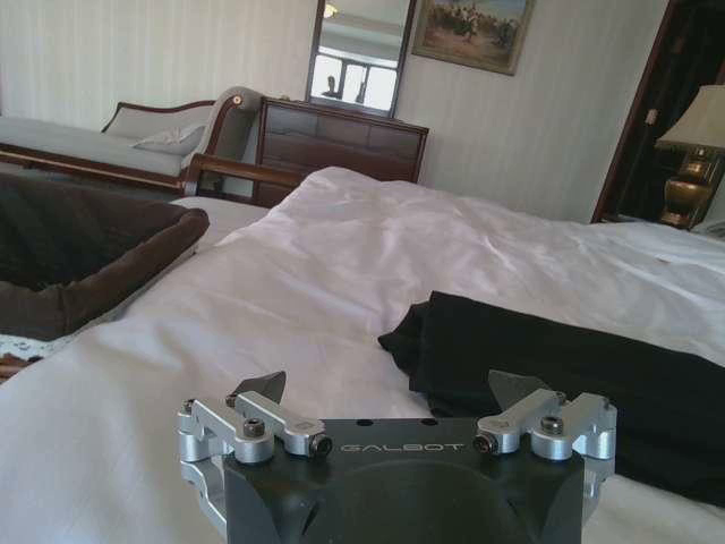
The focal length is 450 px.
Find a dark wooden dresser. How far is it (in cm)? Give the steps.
Pixel: (306, 138)
Edges: (259, 130), (420, 161)
Span in pixels = sqrt((420 - 259)**2 + (161 - 130)**2) = 164 px
True span ~ 113.3 cm
Depth = focal length * true span / span in pixels = 450 * 113.3 / 164 = 310.9 cm
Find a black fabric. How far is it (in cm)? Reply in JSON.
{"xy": [665, 391], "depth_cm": 39.7}
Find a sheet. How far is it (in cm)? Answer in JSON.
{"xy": [296, 295], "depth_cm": 44.0}
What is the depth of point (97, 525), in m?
0.179
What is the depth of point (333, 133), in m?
3.064
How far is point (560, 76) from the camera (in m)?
3.398
